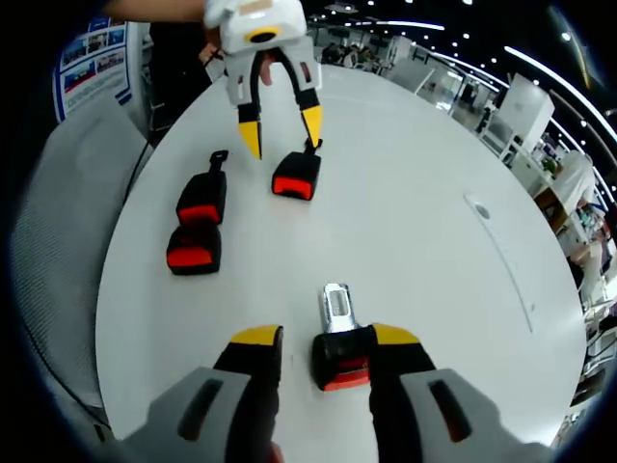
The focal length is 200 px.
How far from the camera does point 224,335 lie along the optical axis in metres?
0.139

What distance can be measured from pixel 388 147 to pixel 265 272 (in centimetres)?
33.2

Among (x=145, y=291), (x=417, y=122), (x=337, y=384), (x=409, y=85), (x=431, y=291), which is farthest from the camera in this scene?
(x=409, y=85)

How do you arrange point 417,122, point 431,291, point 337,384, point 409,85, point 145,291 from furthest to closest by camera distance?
point 409,85 → point 417,122 → point 431,291 → point 145,291 → point 337,384

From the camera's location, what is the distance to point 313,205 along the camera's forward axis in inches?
9.19

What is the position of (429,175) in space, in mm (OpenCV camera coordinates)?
(209, -111, 322)

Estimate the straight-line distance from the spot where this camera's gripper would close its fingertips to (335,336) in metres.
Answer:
0.012

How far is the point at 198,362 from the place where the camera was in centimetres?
12.1

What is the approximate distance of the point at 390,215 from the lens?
242 millimetres

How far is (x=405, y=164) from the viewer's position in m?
0.327

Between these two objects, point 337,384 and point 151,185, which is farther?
point 151,185

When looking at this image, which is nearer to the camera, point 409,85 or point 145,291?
point 145,291

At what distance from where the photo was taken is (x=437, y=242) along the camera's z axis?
0.227m

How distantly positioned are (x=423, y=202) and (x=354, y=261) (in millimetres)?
161

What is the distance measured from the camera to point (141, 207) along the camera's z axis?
7.84 inches

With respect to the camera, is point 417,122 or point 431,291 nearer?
point 431,291

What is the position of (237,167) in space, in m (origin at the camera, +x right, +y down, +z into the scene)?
(-0.110, -0.096, 0.261)

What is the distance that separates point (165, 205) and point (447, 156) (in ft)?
1.886

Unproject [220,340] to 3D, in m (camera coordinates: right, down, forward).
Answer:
(-0.077, 0.085, 0.136)

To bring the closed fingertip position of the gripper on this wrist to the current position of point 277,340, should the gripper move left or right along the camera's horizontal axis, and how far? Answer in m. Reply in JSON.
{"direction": "left", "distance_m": 0.023}

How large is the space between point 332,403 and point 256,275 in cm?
12.8

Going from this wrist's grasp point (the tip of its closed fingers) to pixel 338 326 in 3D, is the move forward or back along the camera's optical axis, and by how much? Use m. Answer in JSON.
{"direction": "forward", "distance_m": 0.030}

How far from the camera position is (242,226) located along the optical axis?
0.670 feet

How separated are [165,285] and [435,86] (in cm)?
578.6

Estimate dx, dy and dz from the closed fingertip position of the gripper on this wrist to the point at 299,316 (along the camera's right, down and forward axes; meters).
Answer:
(-0.018, 0.005, 0.033)

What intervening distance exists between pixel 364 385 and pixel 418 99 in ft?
4.107

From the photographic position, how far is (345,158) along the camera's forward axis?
0.995 ft
